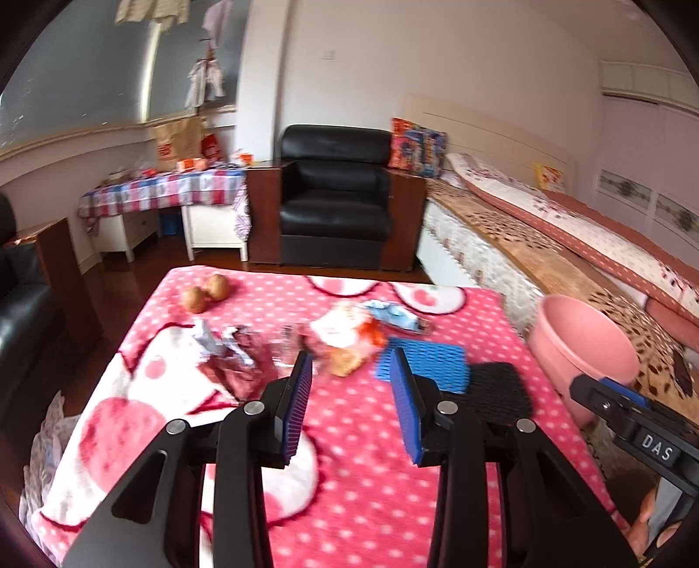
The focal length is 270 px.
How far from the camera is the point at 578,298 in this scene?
0.445 metres

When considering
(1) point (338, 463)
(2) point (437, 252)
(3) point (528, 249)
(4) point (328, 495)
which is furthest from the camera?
(2) point (437, 252)

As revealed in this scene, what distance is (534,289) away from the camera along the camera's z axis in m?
0.584

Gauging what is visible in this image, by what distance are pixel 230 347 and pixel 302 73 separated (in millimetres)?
2020

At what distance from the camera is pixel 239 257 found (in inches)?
59.29

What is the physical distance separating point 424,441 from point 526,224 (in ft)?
3.653

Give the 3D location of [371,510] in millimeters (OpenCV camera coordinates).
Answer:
(15, 158, 142)

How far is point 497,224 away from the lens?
0.844m

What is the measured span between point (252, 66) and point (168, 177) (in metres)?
1.002

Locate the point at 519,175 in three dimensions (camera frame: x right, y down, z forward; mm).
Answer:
(1398, -933, 1772)

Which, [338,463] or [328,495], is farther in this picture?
[338,463]

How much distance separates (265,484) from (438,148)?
6.233ft

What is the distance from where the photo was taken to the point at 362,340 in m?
0.245

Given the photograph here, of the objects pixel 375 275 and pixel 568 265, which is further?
pixel 375 275

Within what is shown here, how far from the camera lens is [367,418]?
217 mm

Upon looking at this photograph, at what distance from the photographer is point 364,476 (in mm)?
168

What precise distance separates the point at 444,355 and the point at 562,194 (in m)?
2.271

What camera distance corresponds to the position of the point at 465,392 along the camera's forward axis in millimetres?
228

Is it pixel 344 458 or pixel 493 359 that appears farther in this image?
pixel 493 359

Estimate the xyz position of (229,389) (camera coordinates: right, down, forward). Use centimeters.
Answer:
(-10.4, 8.6, 20.2)

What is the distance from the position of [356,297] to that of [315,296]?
0.184 feet

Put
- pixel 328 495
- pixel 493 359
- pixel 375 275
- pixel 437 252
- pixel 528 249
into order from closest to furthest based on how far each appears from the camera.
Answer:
pixel 328 495
pixel 493 359
pixel 528 249
pixel 437 252
pixel 375 275

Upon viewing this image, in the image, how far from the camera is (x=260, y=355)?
0.793 ft
